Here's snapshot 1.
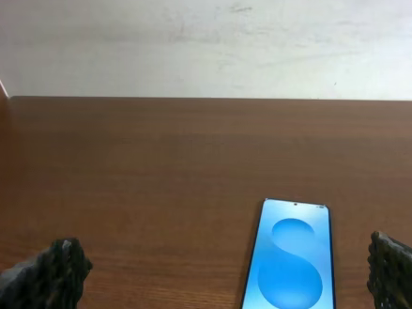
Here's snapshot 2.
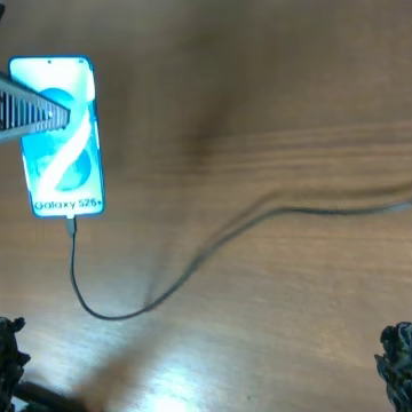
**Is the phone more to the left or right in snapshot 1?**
right

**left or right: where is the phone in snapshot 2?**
left

